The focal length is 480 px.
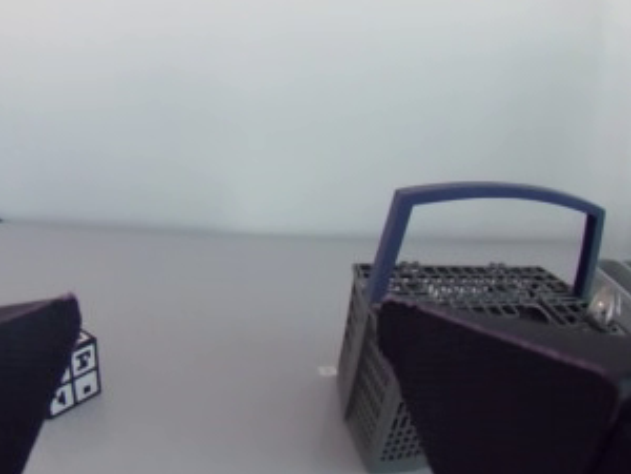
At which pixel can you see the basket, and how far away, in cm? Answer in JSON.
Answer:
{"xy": [364, 399], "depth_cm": 36.2}

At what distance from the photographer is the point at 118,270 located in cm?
61.1

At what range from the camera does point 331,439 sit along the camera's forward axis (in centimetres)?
37.7

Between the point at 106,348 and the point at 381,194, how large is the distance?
1.829 ft

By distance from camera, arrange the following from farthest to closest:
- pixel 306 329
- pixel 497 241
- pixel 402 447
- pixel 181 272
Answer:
pixel 497 241 > pixel 181 272 > pixel 306 329 > pixel 402 447

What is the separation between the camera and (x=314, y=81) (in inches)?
29.56

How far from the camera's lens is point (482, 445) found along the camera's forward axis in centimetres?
7.2

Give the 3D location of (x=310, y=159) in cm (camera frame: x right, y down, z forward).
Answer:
(-0.8, -13.1, 79.8)

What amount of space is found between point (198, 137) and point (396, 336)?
69.7 centimetres

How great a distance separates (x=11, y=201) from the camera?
0.709 metres

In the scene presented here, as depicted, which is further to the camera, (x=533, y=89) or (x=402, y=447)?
(x=533, y=89)

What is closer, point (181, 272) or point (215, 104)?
point (181, 272)

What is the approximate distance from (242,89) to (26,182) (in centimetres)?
40.8

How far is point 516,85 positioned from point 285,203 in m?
0.500

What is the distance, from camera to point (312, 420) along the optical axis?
0.399m

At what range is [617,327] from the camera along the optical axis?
0.333m

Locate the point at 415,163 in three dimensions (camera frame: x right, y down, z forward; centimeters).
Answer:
(18.3, -12.9, 84.3)

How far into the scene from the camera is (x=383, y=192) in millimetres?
850
